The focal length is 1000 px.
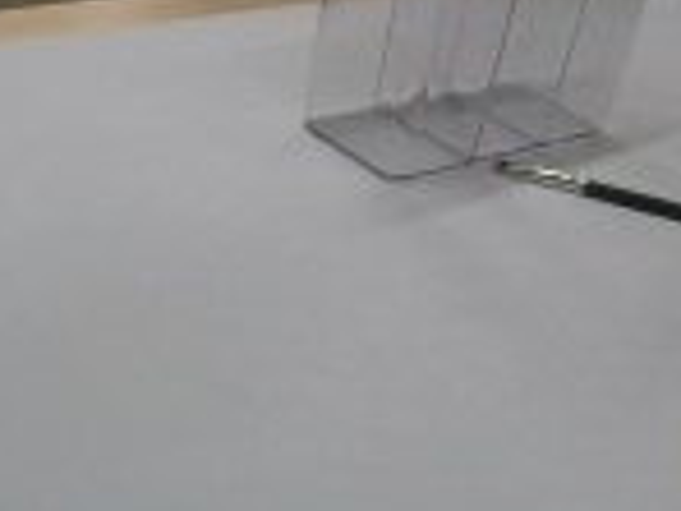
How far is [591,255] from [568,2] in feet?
0.326

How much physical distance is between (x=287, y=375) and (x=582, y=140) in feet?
0.735

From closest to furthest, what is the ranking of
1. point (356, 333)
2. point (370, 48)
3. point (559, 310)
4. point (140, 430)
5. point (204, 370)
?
point (140, 430)
point (204, 370)
point (356, 333)
point (559, 310)
point (370, 48)

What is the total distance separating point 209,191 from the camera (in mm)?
358

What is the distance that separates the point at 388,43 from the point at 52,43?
0.176 m

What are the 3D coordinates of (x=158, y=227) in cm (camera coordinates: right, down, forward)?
(-6.2, -0.9, 33.1)

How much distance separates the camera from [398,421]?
27.0 cm

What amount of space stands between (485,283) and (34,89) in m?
0.204

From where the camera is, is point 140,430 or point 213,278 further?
point 213,278

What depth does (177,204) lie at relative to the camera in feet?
1.140

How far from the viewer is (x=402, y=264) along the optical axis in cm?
33.7

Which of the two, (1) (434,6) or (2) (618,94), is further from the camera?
(2) (618,94)

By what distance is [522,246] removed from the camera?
0.363 metres

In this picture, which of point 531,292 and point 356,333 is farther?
point 531,292

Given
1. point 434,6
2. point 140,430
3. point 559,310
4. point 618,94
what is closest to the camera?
point 140,430

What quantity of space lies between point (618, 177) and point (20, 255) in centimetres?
24.4

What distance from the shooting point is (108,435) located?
0.797 feet

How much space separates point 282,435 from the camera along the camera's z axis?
256 millimetres

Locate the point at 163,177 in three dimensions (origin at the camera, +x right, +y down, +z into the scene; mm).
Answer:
(-66, -29, 361)

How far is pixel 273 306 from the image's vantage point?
0.305 m

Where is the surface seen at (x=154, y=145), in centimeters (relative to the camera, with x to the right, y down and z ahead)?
(-7.3, -4.3, 38.4)

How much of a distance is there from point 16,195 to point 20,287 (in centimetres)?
5.6

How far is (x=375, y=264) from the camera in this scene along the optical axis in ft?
1.096
